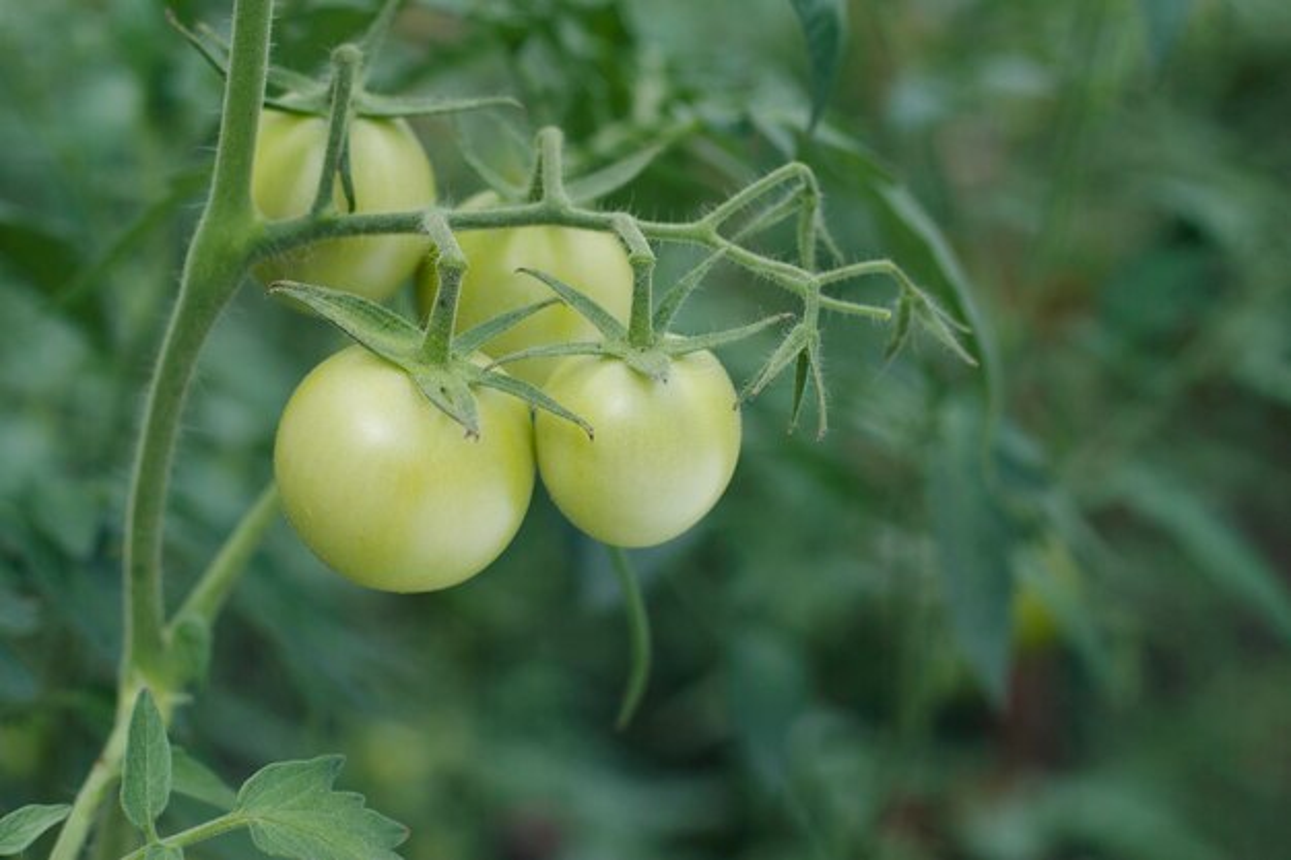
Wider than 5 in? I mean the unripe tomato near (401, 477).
nope
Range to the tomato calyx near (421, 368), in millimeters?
452 mm
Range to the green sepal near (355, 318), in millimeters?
454 mm
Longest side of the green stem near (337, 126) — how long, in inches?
1.3 in
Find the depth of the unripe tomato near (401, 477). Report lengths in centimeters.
44.8 cm
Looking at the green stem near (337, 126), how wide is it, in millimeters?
4 mm
